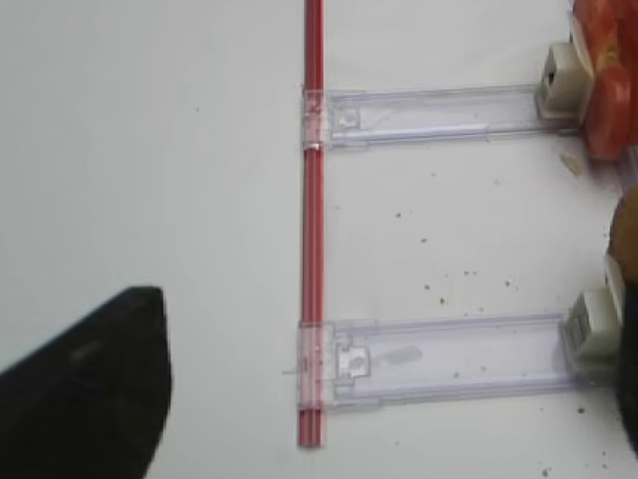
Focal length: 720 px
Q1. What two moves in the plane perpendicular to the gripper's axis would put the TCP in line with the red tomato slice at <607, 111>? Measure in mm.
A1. 105 mm right and 33 mm down

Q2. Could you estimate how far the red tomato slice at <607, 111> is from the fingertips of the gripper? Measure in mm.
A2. Around 254 mm

